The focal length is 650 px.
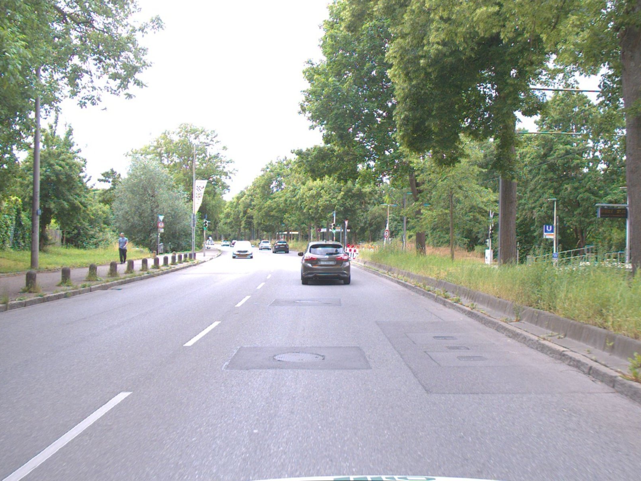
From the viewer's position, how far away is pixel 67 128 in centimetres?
4983

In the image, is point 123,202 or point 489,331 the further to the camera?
point 123,202

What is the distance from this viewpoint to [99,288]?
68.7 feet

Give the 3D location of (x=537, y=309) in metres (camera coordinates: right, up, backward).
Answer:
(3.62, -1.10, -10.64)

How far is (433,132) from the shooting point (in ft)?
59.7

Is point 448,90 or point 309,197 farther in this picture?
point 309,197

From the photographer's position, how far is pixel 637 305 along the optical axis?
7944 mm

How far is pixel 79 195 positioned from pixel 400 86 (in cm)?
3037

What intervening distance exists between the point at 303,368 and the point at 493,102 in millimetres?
15523

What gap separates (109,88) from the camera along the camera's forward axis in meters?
32.7

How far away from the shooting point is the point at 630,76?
11.4 m

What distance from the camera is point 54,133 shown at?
1598 inches

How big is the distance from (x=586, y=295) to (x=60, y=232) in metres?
44.4

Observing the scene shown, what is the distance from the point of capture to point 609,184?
5364 centimetres

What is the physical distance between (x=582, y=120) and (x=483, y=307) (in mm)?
46316

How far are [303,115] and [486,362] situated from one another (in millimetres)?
26810

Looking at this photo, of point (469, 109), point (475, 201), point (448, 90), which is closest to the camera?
point (448, 90)

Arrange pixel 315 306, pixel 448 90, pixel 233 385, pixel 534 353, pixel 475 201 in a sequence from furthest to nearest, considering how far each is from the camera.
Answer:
pixel 475 201
pixel 448 90
pixel 315 306
pixel 534 353
pixel 233 385

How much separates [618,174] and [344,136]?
34040mm

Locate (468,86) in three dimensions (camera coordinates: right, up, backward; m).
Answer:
(4.21, 4.15, -18.15)

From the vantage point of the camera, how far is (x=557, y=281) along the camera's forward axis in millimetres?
10790

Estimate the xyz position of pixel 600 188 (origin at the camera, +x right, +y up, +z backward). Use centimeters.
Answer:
(2416, 422, -5476)
